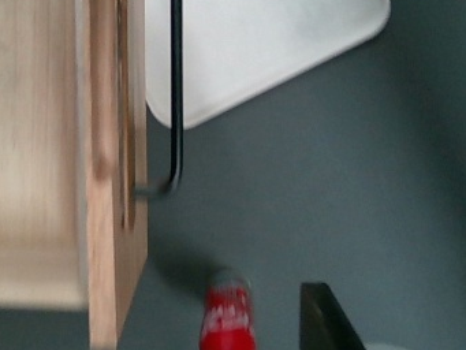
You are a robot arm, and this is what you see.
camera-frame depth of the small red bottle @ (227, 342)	46.5 centimeters.
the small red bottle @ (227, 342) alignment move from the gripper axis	5.6 centimeters right, 19.0 centimeters down.
